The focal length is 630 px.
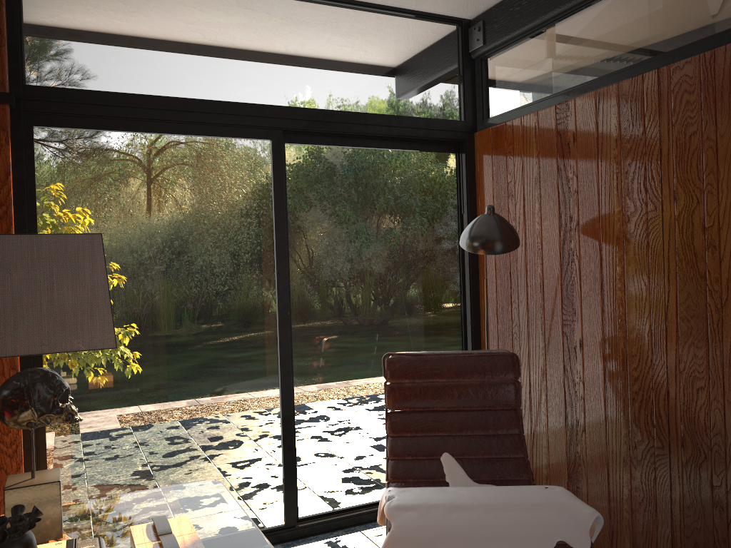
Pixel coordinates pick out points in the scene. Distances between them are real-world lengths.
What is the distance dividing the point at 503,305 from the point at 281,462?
52.9 inches

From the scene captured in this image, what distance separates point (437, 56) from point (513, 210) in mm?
922

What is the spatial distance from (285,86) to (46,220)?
1200 mm

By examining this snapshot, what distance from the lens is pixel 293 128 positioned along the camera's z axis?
297cm

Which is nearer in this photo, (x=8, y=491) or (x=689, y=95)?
(x=8, y=491)

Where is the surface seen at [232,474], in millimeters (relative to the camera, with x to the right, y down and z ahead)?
(-600, 905, 2851)

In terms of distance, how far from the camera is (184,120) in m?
2.75

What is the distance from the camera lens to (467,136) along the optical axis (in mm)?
3394

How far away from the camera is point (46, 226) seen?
8.31ft

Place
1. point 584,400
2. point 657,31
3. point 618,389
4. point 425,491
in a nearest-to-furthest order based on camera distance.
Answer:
point 425,491 < point 657,31 < point 618,389 < point 584,400

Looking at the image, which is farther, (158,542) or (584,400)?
(584,400)

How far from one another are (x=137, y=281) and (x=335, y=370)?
1.03 m

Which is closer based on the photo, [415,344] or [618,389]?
[618,389]

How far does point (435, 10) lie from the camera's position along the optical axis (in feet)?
10.7

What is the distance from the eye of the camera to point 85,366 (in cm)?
259

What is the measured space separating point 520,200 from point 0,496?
8.37 feet

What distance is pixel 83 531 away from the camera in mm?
1563

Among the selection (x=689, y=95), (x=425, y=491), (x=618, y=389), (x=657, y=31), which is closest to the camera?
(x=425, y=491)

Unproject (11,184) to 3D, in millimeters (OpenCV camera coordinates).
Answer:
(-1348, -341, 2408)

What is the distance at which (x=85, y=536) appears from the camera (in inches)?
60.3

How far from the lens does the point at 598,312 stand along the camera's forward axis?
267cm

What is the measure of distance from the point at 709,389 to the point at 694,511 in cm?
46

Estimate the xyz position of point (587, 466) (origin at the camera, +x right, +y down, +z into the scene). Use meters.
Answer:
(0.97, 0.84, 2.76)
